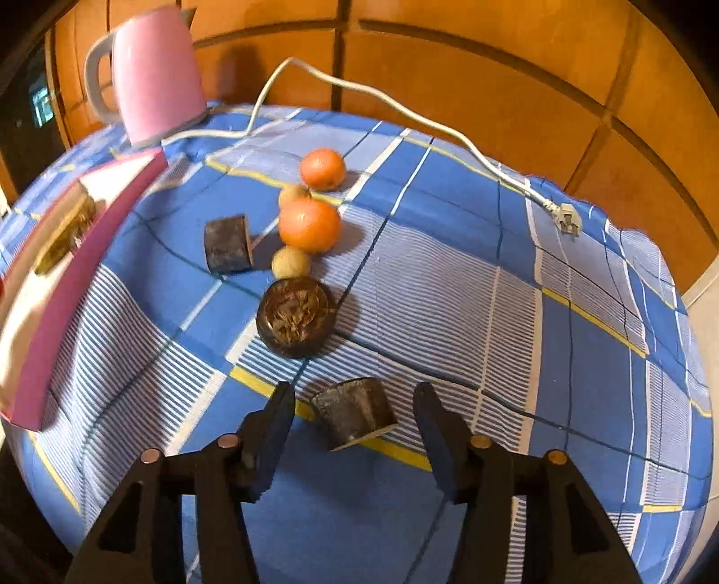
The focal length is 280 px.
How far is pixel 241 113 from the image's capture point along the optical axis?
0.32 meters

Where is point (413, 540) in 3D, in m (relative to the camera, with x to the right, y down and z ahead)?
(0.028, 0.107, 0.095)

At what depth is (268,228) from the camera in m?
0.19

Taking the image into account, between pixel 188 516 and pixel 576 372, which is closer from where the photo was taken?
pixel 188 516

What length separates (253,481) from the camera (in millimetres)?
65

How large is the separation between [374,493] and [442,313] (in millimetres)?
111

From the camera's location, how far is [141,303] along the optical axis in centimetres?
13.8

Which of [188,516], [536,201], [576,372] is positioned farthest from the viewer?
[536,201]

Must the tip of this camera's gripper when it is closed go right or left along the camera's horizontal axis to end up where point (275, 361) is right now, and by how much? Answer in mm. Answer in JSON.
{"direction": "left", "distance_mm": 42}

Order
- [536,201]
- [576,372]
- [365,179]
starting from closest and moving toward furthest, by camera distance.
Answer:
1. [576,372]
2. [365,179]
3. [536,201]

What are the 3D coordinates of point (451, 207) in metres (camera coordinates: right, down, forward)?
(0.088, -0.094, 0.223)

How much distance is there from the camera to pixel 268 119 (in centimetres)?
31.0

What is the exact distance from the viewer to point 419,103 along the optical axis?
0.30 meters

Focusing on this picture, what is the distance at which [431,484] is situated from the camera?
0.11 meters

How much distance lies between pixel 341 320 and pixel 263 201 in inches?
5.10

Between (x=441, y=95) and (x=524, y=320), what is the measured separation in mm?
323

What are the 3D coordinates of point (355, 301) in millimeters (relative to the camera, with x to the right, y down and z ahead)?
(1, -7, 166)

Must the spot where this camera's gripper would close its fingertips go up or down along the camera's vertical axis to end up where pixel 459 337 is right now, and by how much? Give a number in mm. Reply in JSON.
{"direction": "up", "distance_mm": 22}

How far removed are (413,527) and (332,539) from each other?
0.04m

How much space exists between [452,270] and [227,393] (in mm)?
164

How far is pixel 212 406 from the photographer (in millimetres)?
122

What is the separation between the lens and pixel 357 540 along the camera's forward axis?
0.10m

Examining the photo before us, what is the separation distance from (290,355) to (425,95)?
1.255 feet

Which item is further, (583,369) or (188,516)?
(583,369)

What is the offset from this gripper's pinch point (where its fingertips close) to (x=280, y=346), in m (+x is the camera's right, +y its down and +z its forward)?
(-0.036, -0.021, 0.001)

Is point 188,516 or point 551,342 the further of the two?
point 551,342

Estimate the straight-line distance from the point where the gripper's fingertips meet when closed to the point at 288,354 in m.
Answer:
0.04
